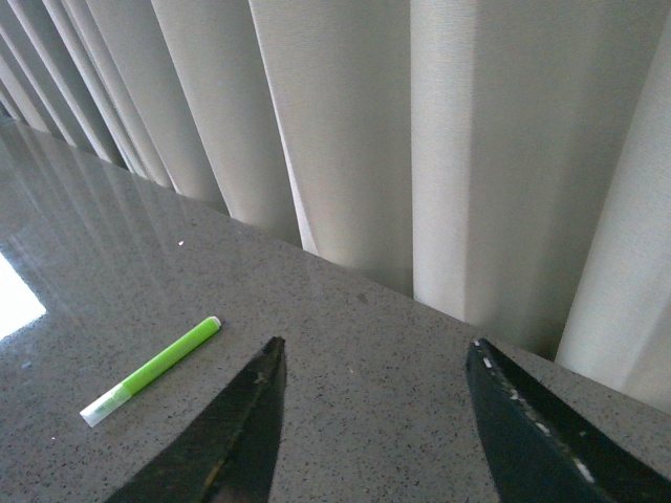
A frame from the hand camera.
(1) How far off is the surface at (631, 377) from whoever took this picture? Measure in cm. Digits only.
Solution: 29.5
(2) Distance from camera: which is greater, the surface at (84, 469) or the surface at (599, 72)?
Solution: surface at (84, 469)
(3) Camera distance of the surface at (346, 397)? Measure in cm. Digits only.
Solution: 33.1
